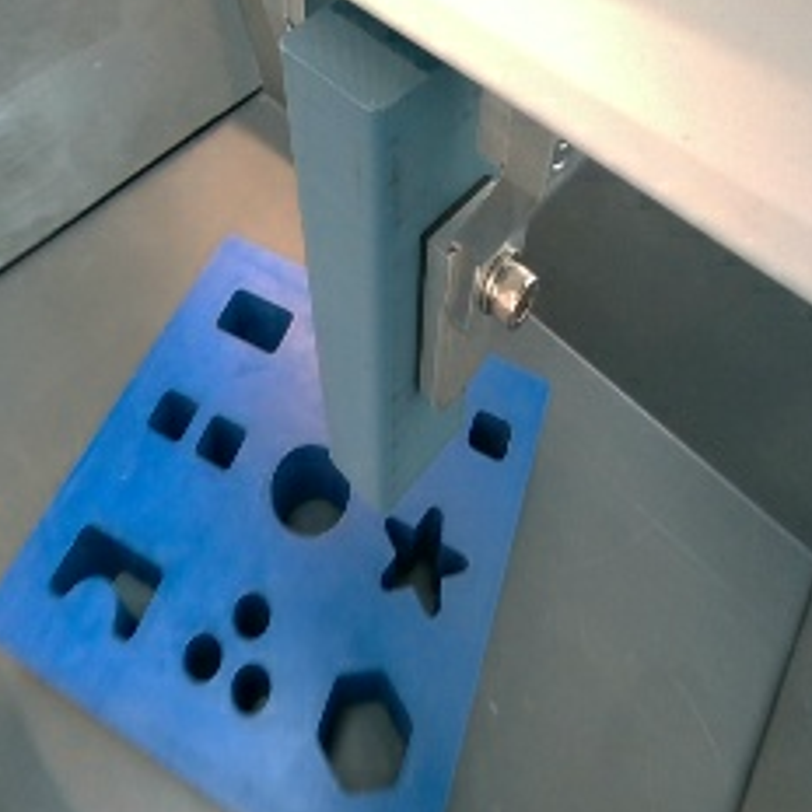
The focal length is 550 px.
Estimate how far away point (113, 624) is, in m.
0.263
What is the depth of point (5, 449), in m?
0.356
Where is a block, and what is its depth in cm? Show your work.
Position in the image: (208, 582)
Edge pixels: (109, 420), (480, 660)
Size in pixels = √((480 - 109)² + (660 - 420)²) = 442 px
Actual size ≈ 22.4 cm
Depth = focal length · actual size / size in pixels = 550 · 22.4 / 442 = 27.9 cm
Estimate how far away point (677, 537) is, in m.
0.348
